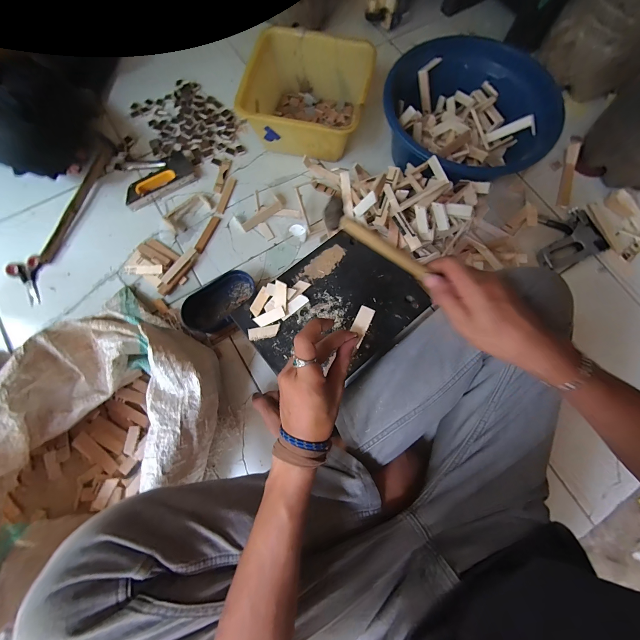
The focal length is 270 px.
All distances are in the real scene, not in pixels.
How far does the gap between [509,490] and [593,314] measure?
52.3 centimetres

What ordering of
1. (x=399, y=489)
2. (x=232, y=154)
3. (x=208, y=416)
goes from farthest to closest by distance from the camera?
(x=232, y=154), (x=208, y=416), (x=399, y=489)

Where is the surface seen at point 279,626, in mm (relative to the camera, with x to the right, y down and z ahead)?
(-37, 274, 245)

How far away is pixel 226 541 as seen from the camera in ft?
0.982

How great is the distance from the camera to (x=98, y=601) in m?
0.231

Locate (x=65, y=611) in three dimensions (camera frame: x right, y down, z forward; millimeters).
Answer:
(-207, 236, 223)

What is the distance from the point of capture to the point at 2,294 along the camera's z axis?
0.588 metres

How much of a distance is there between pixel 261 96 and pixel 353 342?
2.365 ft

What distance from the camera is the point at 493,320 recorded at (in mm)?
272

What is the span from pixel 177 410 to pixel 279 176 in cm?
55.9

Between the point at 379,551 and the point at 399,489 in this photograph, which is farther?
the point at 399,489

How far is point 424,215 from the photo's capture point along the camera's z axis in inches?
18.43

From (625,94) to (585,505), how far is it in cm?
82.9

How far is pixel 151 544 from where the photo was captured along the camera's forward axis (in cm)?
26.6

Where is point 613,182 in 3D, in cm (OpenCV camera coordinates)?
(68.7, -32.3, 64.5)

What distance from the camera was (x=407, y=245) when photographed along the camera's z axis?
49.8cm

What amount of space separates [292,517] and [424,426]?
0.760ft

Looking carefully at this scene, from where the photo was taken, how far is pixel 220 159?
0.674 m

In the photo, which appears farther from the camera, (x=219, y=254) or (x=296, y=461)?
(x=219, y=254)

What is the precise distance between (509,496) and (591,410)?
0.582ft

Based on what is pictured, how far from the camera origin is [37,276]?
60.0 cm

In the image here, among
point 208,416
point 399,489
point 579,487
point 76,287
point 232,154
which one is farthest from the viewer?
point 232,154

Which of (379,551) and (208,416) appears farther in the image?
(208,416)
